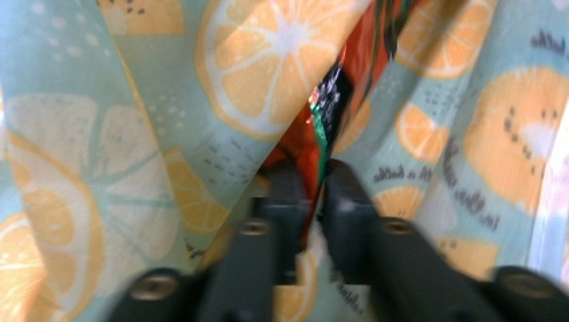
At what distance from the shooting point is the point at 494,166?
12.3cm

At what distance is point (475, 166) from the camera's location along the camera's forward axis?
124mm

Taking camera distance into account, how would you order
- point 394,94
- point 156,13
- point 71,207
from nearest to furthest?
point 71,207 < point 156,13 < point 394,94

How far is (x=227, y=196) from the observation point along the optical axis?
0.104 m

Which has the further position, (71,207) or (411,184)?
(411,184)

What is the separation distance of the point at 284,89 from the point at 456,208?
0.090m

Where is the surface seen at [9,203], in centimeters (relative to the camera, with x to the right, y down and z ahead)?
(-14.0, 2.1, 14.7)

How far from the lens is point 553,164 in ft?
0.396

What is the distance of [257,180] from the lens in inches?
4.13

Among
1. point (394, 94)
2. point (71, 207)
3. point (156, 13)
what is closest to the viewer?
point (71, 207)

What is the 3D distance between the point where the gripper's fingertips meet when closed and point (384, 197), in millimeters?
35

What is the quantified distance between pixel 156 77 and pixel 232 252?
0.082 metres

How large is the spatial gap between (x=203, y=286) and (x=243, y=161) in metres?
0.054

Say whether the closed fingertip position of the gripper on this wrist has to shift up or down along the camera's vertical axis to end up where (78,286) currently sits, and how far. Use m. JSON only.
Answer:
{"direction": "down", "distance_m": 0.029}

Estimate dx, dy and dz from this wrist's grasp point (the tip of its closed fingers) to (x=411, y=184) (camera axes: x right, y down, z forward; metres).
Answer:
(0.046, 0.003, 0.015)

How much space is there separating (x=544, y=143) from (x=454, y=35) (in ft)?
0.205

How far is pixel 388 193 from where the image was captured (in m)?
0.126

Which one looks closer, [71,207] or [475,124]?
[71,207]

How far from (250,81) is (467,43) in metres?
0.106

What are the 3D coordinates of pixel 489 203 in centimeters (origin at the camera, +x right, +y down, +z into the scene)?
(8.6, 1.8, 12.1)

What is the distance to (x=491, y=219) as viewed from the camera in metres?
0.120

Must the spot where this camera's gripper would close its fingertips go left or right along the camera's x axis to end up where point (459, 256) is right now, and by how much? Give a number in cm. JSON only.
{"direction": "right", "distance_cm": 5.1}

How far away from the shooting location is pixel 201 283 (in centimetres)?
6.4

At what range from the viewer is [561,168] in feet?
0.393

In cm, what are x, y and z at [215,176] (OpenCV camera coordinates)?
(-2.8, 0.6, 11.8)

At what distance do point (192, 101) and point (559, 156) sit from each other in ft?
0.501

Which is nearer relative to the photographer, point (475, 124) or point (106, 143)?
point (106, 143)
